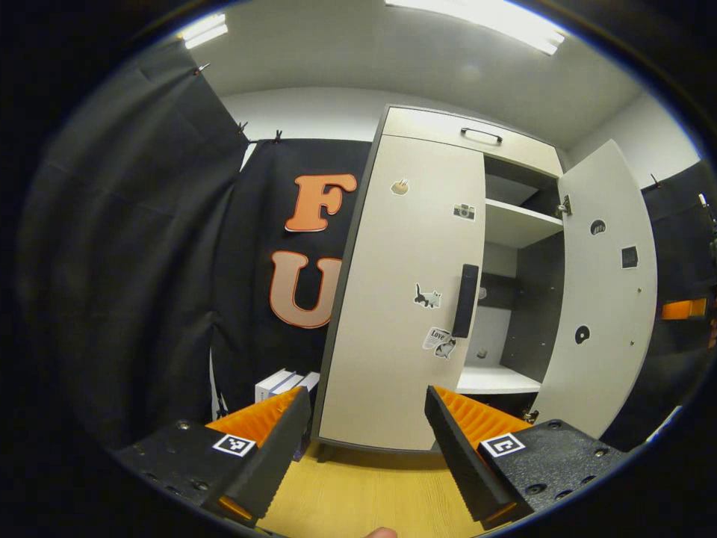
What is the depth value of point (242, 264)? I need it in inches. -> 35.3 in
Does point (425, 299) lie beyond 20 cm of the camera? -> yes
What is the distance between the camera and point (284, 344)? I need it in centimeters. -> 95.0 cm
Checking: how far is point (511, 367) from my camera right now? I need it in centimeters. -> 56.3 cm
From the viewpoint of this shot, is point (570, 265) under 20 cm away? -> no
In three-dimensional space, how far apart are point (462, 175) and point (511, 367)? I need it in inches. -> 24.9 in
